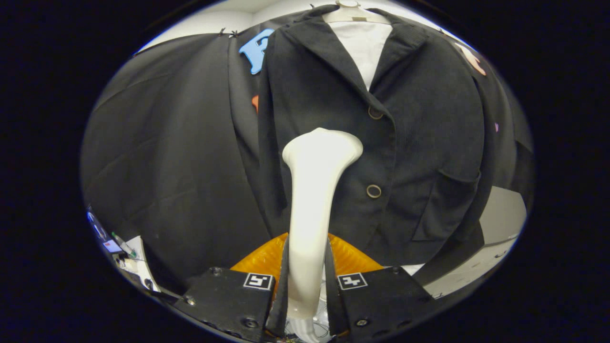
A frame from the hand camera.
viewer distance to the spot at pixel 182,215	0.580 m
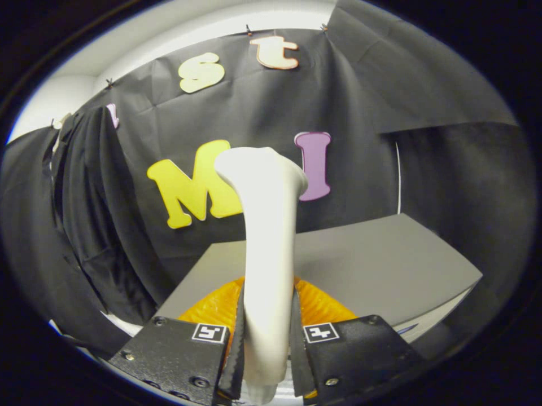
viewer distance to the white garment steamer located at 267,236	0.124 m
